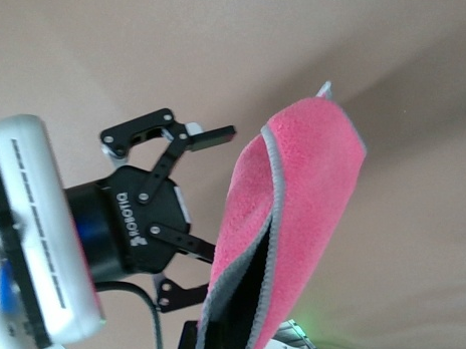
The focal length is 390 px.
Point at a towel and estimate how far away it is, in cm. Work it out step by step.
Position in the image: (293, 211)
Opposite edges: (226, 202), (323, 251)
Size in pixels = √((323 − 226)² + (251 − 202)²) = 109 px
Real size ≈ 4.8 cm
Distance from the camera = focal length × real size / size in pixels = 390 × 4.8 / 109 = 17.2 cm
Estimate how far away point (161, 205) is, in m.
0.269
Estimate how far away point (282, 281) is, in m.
0.153
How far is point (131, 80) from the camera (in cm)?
60.1
